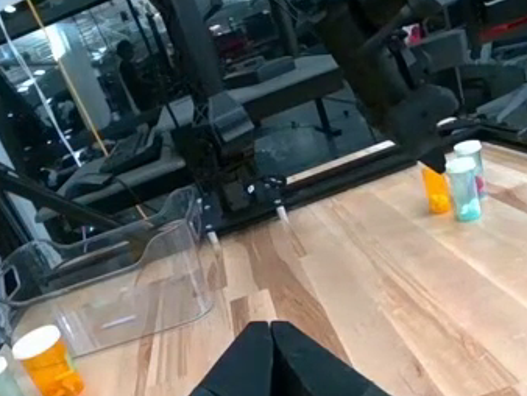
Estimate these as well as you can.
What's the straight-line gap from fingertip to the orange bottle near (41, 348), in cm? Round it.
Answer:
~39 cm.
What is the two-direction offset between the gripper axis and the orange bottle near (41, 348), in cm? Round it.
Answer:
18 cm to the left, then 18 cm down.
